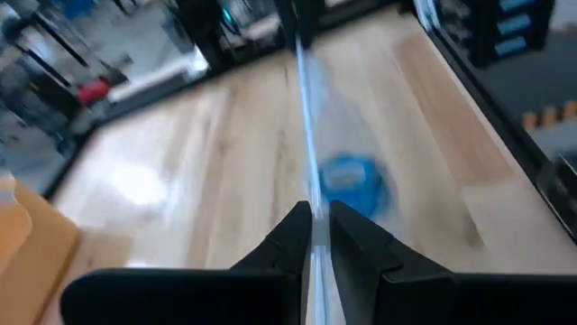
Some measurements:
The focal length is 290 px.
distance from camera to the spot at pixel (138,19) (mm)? 4009 mm.
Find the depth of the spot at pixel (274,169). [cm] 37.7 cm.
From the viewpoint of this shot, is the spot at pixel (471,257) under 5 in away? No.
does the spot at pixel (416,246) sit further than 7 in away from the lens Yes.
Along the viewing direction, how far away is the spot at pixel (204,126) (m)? 0.516 m.
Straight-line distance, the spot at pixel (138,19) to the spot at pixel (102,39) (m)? 0.553 m.
